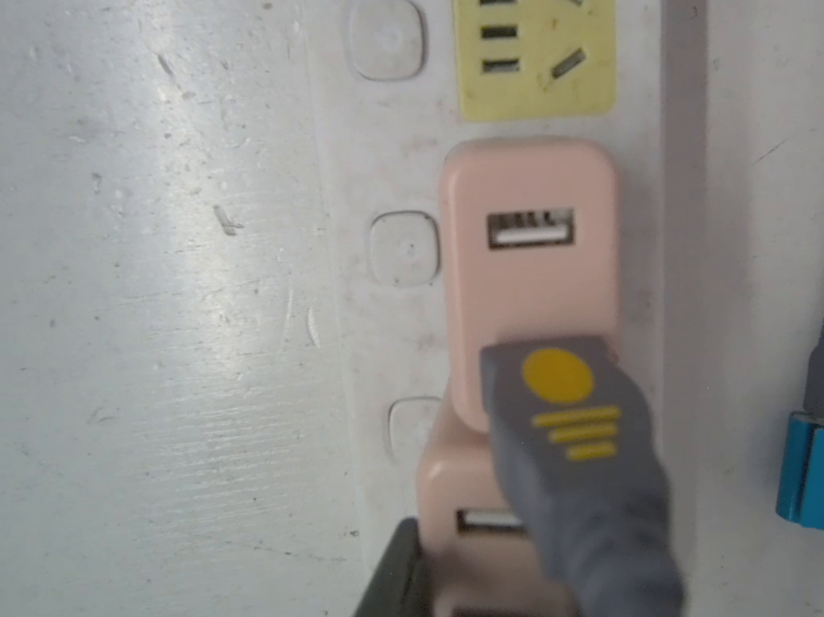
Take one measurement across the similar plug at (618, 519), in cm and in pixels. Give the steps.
Physical size ≈ 1.5 cm
Edge pixels: (534, 545), (670, 504)
Size in the image = √((670 − 534)² + (545 − 504)²) = 142 px
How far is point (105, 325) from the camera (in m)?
0.156
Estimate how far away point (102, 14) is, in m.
0.141
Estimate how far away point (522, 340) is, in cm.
7.7
